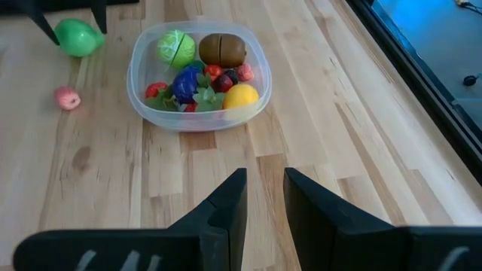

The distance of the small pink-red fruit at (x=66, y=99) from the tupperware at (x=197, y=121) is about 17.4cm.
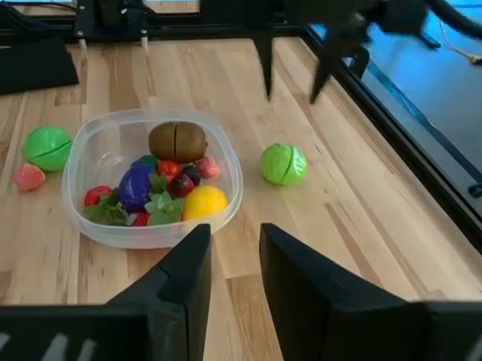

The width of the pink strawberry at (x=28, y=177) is 2.8cm.
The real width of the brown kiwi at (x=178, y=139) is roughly 4.6cm.
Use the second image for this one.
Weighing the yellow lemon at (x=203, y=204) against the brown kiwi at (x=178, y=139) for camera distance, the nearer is the yellow lemon.
